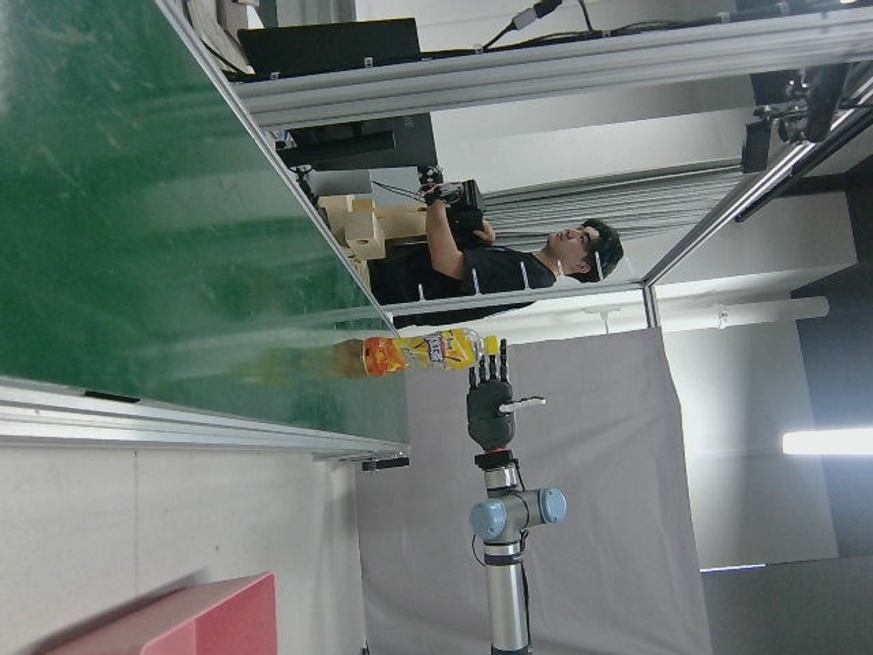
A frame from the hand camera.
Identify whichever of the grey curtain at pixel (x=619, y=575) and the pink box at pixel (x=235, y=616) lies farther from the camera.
The grey curtain
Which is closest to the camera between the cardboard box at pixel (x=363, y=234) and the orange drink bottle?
The orange drink bottle
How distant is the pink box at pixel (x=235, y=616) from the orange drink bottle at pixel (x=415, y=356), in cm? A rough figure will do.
47 cm
